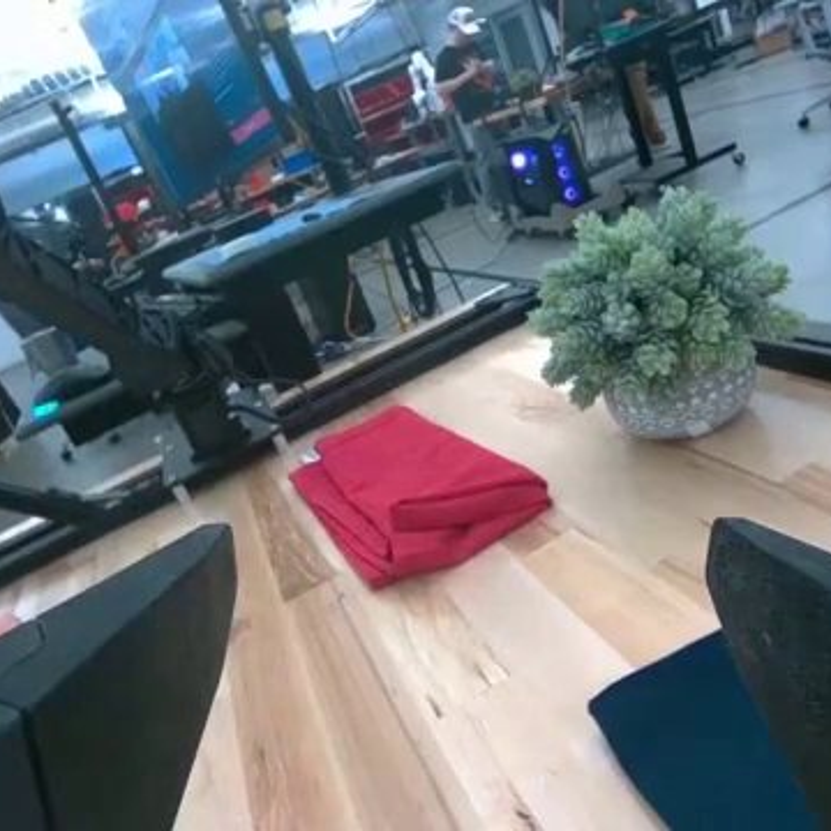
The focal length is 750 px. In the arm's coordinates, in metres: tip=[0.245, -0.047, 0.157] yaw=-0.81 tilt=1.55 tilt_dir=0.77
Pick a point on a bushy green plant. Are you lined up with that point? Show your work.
Bushy green plant: pixel (654, 315)
Where the gripper would land if it went straight down: below the image
Offset right in the image: about 0.104 m
Offset up in the image: about 0.299 m
Image right, in the arm's axes = (cos(yaw), sin(yaw)) = (cos(-0.81), sin(-0.81)) = (0.689, -0.724)
Image up, in the arm's axes = (-sin(yaw), cos(yaw)) = (0.724, 0.689)
Move = offset right * image right + offset up * image up = 0.104 * (0.689, -0.724) + 0.299 * (0.724, 0.689) = (0.288, 0.131) m
Target = tip + move = (0.245, -0.047) + (0.288, 0.131) = (0.533, 0.084) m
Distance to move = sqrt(0.288^2 + 0.131^2) = 0.316 m
Lined up (within 0.02 m)? 0.316 >= 0.02, so no
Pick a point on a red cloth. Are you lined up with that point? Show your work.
Red cloth: pixel (412, 529)
Where the gripper would land if it went straight down: below the image
Offset right in the image: about -0.063 m
Offset up in the image: about 0.308 m
Image right, in the arm's axes = (cos(yaw), sin(yaw)) = (cos(-0.81), sin(-0.81)) = (0.689, -0.724)
Image up, in the arm's axes = (-sin(yaw), cos(yaw)) = (0.724, 0.689)
Move = offset right * image right + offset up * image up = -0.063 * (0.689, -0.724) + 0.308 * (0.724, 0.689) = (0.180, 0.258) m
Target = tip + move = (0.245, -0.047) + (0.180, 0.258) = (0.425, 0.211) m
Distance to move = sqrt(0.180^2 + 0.258^2) = 0.315 m
Lined up (within 0.02 m)? 0.315 >= 0.02, so no
